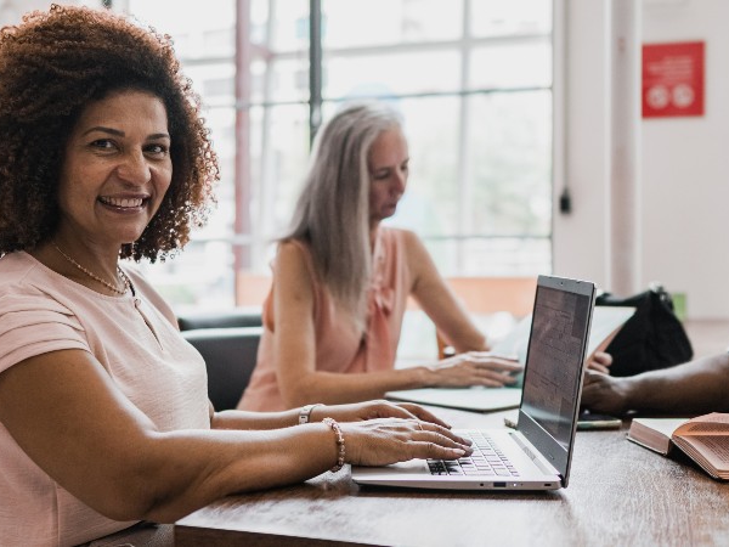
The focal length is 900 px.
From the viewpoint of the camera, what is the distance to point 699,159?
468 cm

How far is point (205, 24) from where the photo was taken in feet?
20.1

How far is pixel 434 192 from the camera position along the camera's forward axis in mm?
6125

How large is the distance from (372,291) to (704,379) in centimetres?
100

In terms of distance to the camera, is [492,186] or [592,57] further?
[492,186]

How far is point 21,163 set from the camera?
1.31 meters

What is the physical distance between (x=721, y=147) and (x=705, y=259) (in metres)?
0.57

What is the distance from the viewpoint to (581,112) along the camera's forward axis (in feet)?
16.2

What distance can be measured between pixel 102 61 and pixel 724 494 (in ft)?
3.44

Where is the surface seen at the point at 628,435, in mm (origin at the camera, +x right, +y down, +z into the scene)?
(437, 269, 1510)

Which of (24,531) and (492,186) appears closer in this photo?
(24,531)

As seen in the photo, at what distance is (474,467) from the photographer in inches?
46.9

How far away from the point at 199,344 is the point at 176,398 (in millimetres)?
844

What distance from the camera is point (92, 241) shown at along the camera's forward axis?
54.6 inches

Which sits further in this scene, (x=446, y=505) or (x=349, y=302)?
(x=349, y=302)

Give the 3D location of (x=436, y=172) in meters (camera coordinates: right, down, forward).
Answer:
(0.49, -0.69, 6.13)

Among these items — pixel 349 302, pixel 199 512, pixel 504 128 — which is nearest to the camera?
pixel 199 512

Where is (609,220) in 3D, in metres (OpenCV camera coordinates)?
(1.29, -0.28, 4.82)

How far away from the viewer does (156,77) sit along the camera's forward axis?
1447 mm

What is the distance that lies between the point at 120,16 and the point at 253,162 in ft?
15.6

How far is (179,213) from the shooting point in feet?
5.61

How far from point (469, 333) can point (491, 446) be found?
140 centimetres

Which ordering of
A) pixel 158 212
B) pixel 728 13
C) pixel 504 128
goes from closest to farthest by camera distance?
1. pixel 158 212
2. pixel 728 13
3. pixel 504 128
